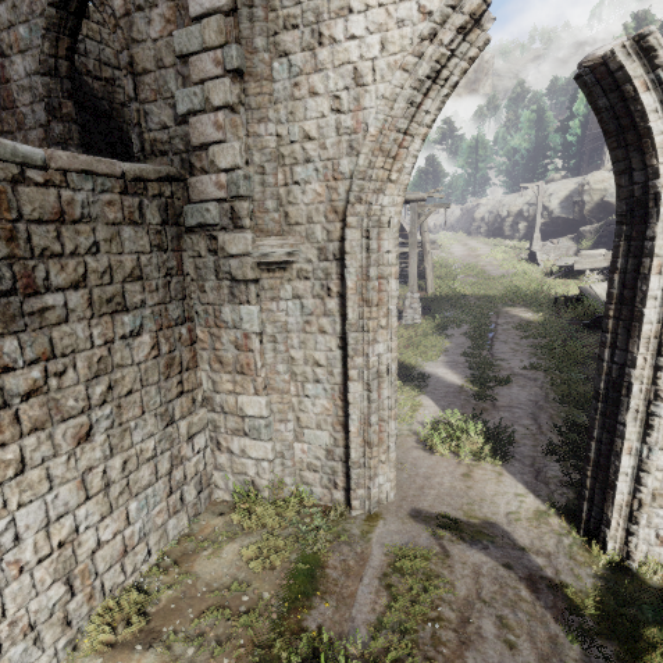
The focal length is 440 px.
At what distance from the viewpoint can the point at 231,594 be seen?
20.8 ft

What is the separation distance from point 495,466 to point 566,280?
18.8 metres

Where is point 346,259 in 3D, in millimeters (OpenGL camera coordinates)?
(202, 1073, -7050)

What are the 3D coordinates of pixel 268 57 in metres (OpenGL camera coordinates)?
(-0.98, 4.06, -7.08)

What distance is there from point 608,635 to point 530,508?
241 cm

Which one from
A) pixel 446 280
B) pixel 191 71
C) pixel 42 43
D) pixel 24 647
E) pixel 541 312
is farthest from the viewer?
pixel 446 280

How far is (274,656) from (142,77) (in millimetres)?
8942

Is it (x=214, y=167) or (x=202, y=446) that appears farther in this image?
(x=202, y=446)

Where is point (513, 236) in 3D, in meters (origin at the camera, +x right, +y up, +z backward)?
(16.23, 8.24, -42.91)

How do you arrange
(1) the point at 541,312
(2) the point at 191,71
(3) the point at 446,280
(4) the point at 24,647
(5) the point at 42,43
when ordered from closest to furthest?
1. (4) the point at 24,647
2. (2) the point at 191,71
3. (5) the point at 42,43
4. (1) the point at 541,312
5. (3) the point at 446,280

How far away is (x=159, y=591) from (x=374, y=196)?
692 centimetres

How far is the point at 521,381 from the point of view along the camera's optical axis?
12.7 metres

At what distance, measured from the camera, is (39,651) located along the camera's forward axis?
5072mm

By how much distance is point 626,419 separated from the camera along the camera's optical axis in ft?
20.7

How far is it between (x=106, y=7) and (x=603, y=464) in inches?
411

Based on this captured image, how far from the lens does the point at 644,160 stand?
5978 mm

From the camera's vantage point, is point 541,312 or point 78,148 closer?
point 78,148

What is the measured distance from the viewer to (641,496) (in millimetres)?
6342

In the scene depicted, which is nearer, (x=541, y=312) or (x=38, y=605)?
(x=38, y=605)

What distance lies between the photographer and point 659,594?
6162mm

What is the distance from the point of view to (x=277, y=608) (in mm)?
6118

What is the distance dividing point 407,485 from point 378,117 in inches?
249

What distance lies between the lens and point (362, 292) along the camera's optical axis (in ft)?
23.6
